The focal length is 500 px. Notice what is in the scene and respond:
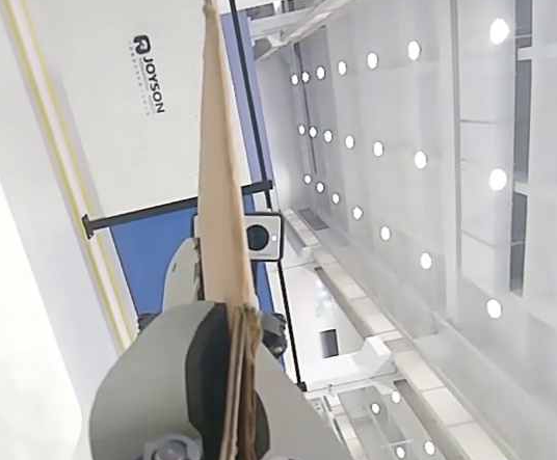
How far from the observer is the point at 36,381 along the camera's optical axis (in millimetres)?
573

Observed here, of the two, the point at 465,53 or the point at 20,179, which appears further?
the point at 465,53

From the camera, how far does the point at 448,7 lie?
600.6 cm

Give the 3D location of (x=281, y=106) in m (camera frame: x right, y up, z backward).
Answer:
(0.023, 1.844, -8.204)

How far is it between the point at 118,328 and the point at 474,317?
14.827ft

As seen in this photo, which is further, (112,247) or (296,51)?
(296,51)

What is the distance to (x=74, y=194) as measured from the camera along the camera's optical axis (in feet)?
9.926

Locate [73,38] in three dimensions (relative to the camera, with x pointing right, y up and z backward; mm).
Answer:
(-1139, 1052, -2923)

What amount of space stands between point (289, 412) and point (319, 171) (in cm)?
830.1

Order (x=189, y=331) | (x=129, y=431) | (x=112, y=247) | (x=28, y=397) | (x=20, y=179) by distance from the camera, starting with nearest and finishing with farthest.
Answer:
(x=129, y=431) < (x=189, y=331) < (x=28, y=397) < (x=20, y=179) < (x=112, y=247)

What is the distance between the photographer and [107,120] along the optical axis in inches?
119.43

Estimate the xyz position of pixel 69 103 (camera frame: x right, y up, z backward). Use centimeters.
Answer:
(-121.5, 73.4, -299.7)

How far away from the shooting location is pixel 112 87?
9.830 ft

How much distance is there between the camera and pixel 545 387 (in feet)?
16.671

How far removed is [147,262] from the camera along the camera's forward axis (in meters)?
3.284

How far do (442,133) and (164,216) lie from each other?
13.569ft

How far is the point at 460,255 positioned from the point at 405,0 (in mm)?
3131

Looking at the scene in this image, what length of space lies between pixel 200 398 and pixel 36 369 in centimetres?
57.6

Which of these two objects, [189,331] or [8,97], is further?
[8,97]

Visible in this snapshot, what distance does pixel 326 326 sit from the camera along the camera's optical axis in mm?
6969

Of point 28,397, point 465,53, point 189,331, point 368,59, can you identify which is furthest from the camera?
point 368,59

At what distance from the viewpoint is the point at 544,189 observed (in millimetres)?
4988

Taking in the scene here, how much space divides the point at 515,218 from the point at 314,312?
110.54 inches
